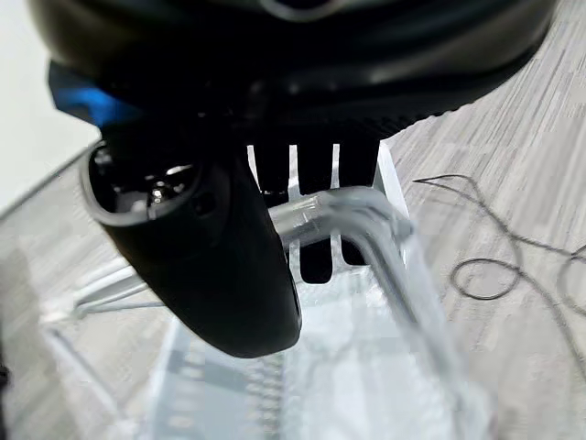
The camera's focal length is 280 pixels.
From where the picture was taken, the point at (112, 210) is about 6.4 cm away.
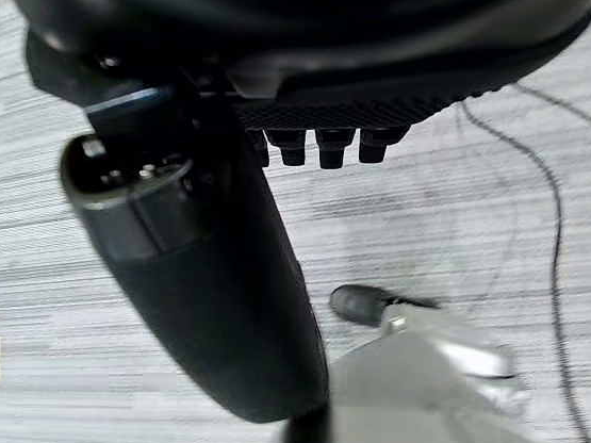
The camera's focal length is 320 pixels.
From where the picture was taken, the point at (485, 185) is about 56.0 cm away.
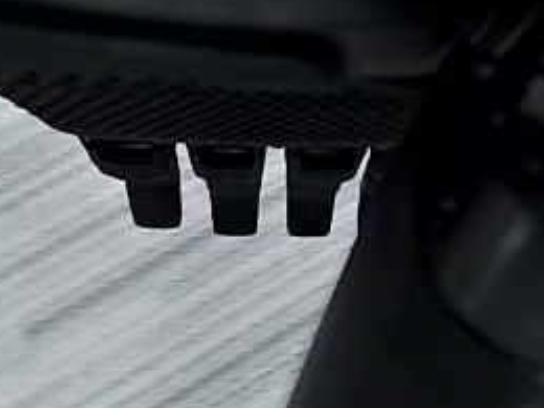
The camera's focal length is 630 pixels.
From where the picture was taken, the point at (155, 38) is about 6.9 cm away.
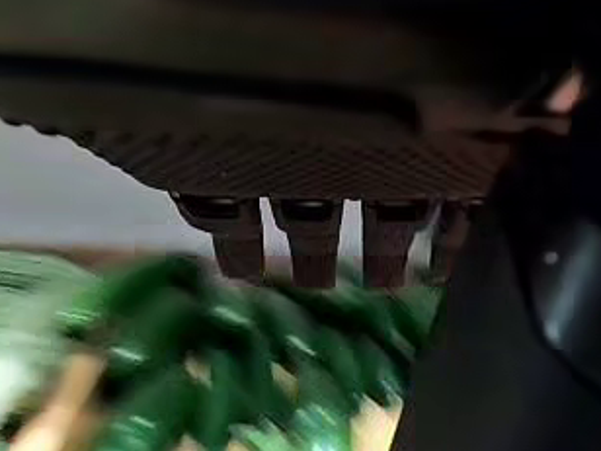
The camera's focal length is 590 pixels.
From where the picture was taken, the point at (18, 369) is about 29.1 cm away.
